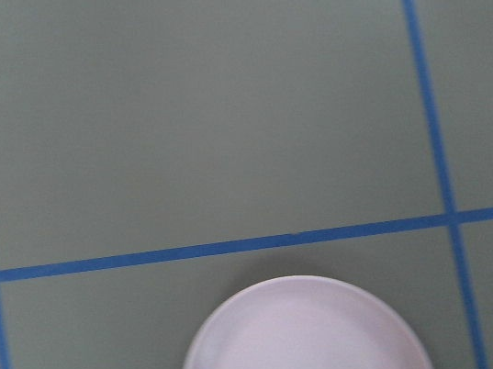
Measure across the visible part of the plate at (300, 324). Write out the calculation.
Actual span ≈ 17.7 cm
Edge pixels: (203, 324), (408, 324)
Span in the image = 408 - 203 = 205 px
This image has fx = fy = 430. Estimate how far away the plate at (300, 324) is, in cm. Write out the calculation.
Distance = focal length · actual span / span in the image = 430 · 17.7 / 205 = 37.1 cm
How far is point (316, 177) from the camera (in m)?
0.384
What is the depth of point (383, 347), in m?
0.370
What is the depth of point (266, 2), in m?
0.390
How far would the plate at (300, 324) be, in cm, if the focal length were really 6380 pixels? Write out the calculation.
Distance = focal length · actual span / span in the image = 6380 · 17.7 / 205 = 550.9 cm
